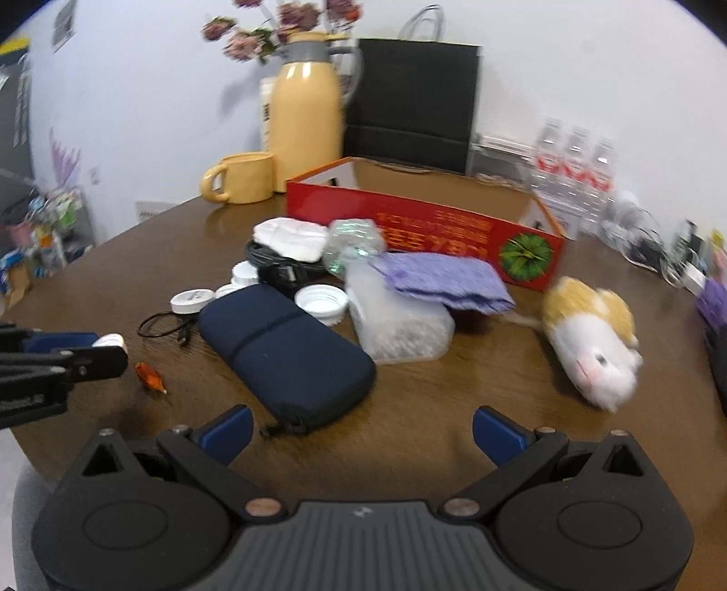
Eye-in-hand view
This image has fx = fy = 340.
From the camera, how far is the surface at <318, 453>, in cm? Maybe 17.8 cm.
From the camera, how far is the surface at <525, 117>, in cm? Maybe 55.4 cm.
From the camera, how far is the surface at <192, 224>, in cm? Maybe 44.2 cm.
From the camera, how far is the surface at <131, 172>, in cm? Maybe 102.4 cm.
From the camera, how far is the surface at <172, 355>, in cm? Maybe 22.7 cm.
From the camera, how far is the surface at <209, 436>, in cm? Maybe 9.5 cm.
